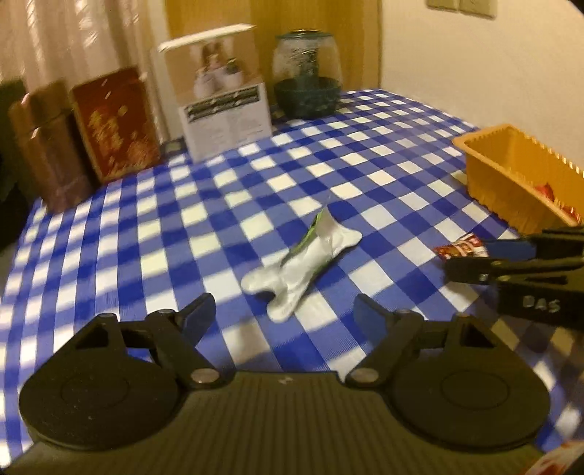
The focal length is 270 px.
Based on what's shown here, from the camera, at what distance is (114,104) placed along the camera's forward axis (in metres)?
0.30

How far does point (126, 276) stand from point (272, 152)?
257 mm

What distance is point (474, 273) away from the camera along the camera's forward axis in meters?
0.14

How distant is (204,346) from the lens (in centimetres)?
17.6

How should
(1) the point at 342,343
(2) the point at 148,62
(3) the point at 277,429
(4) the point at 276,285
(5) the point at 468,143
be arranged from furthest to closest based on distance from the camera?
(2) the point at 148,62 → (5) the point at 468,143 → (4) the point at 276,285 → (1) the point at 342,343 → (3) the point at 277,429

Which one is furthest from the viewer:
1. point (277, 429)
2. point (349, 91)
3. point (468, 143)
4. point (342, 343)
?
point (349, 91)

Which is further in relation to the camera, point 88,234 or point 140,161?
point 140,161

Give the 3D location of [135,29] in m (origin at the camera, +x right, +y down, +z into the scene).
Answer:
(-0.644, -0.873, 0.801)

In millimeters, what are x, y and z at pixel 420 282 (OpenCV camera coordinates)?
(111, 42, 199)

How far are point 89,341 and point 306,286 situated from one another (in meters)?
0.16

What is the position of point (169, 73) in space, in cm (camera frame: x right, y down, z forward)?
(-15.1, -20.7, 29.2)

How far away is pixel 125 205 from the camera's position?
31.7 centimetres

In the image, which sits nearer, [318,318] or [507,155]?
[318,318]

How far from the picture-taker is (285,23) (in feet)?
1.41

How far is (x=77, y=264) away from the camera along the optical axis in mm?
240

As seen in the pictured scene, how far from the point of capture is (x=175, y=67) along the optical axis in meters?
0.29

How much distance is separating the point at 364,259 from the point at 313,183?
0.411 ft

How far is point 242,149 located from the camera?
1.311 feet

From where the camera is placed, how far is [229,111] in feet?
1.19

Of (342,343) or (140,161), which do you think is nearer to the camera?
(342,343)

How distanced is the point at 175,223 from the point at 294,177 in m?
0.15

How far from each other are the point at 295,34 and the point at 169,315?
46.8 centimetres

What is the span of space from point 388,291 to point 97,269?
0.918 feet
